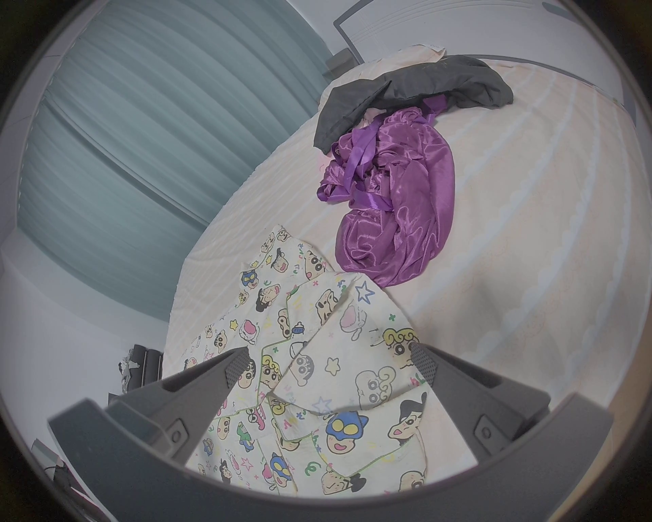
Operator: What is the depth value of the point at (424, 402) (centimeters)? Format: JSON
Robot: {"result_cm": 11}
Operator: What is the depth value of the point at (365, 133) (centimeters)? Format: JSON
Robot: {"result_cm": 25}
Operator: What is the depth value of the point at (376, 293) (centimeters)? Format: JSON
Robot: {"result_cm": 19}
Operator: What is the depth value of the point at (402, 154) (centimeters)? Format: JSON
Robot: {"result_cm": 24}
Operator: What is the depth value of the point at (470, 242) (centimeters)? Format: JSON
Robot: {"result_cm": 16}
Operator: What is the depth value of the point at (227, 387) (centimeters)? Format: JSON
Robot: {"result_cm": 7}
